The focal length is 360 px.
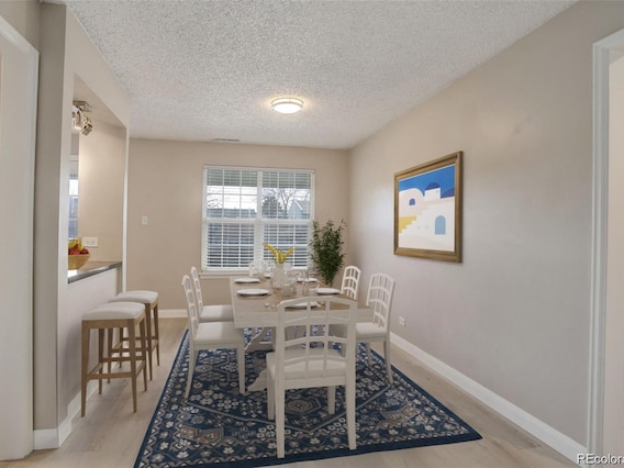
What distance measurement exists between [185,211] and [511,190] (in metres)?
4.25

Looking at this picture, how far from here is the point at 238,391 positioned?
2.81 metres

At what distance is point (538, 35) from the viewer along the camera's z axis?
94.2 inches

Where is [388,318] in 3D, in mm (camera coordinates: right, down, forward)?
(617, 683, 2948)

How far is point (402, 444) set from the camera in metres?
2.18

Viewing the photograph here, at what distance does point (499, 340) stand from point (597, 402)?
2.35 feet

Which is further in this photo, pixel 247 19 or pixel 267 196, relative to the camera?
pixel 267 196

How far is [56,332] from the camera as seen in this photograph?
2045 millimetres

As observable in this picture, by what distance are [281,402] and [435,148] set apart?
2.68m

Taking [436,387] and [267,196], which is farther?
[267,196]

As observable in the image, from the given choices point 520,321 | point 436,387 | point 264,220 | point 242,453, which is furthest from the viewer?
point 264,220

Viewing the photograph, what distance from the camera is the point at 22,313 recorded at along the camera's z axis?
1.93 m

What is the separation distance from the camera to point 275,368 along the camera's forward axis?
2098 mm

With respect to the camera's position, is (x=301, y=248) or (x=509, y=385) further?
(x=301, y=248)

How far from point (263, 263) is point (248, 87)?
1.88 metres

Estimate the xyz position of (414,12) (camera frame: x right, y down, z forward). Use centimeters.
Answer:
(62, -134, 220)

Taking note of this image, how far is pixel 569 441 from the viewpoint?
2124 mm

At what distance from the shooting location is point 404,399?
2.75m

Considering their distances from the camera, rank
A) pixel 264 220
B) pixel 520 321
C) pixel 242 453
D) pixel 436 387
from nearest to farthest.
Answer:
pixel 242 453, pixel 520 321, pixel 436 387, pixel 264 220

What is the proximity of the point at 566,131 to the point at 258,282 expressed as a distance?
2.68m

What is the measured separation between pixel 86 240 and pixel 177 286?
2008 millimetres

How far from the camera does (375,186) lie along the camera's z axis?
485 cm

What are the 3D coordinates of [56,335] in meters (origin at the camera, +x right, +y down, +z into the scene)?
(-1.50, 0.60, 2.05)
